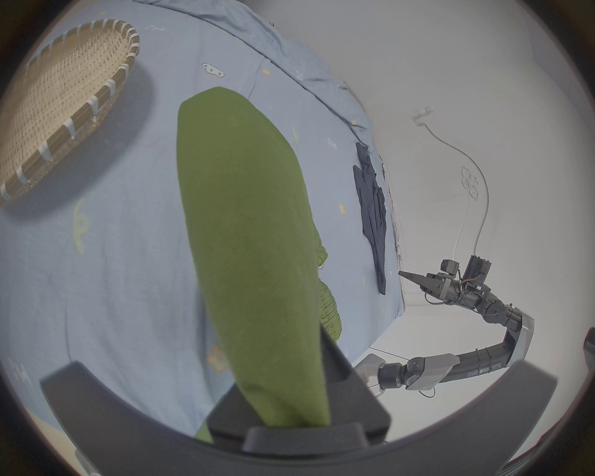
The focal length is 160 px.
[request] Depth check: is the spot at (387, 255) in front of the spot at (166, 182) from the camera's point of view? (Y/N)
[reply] N
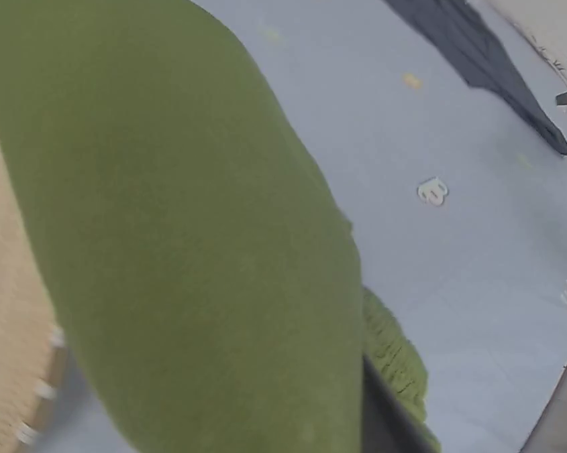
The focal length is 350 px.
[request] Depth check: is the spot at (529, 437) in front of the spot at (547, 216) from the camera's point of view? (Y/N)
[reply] Y
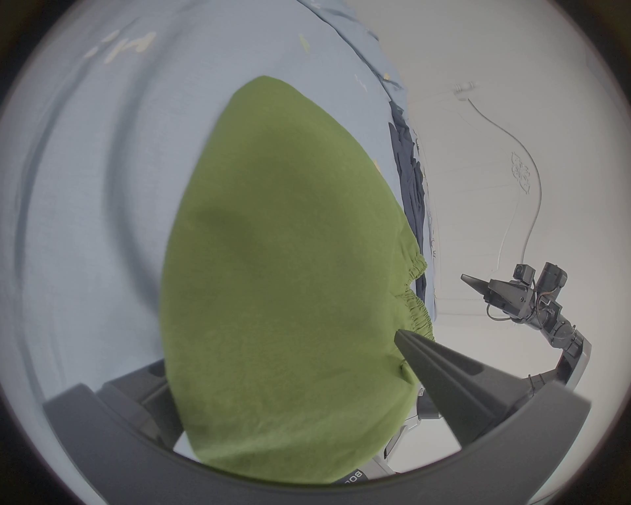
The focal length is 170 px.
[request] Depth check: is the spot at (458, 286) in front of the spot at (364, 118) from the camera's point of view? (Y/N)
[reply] N
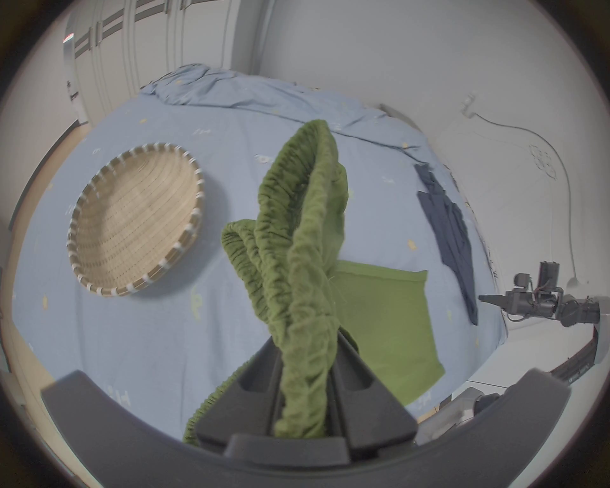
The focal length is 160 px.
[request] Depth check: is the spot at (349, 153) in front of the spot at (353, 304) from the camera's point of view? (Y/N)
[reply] N
